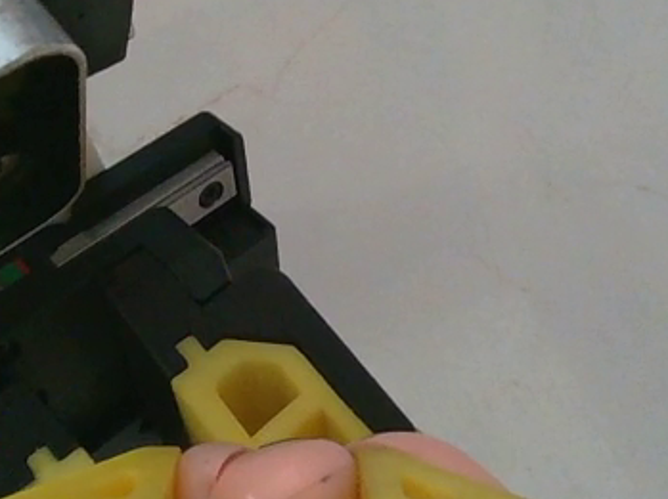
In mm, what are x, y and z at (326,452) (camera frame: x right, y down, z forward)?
(-1, 22, 83)

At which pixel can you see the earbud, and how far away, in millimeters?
(272, 492), 79 millimeters

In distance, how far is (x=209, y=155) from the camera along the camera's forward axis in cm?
14.4

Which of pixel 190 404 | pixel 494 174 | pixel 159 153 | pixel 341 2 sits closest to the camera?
pixel 190 404

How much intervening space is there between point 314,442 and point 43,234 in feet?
0.23

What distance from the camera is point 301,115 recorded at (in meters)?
0.41

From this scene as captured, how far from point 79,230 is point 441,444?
0.240 ft

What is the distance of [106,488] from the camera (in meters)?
0.08

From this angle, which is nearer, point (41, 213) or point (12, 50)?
point (12, 50)

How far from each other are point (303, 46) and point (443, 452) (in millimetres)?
378

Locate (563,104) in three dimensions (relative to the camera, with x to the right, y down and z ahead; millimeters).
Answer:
(112, -72, 378)

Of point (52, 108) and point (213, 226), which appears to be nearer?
point (52, 108)

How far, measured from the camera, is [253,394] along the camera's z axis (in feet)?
0.39

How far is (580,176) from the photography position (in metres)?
0.35

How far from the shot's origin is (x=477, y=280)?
336 millimetres

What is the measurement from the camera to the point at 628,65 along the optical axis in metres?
0.38

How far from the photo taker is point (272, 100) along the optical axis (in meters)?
0.42

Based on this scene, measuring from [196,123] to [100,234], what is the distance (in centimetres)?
3.0
